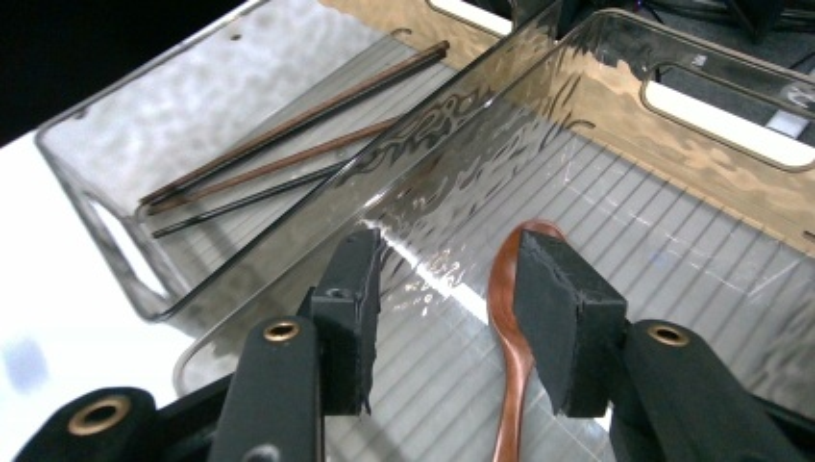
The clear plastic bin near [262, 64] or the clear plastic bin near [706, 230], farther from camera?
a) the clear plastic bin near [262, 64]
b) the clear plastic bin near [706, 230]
a

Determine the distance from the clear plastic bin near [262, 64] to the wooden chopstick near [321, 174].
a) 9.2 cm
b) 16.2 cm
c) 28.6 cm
a

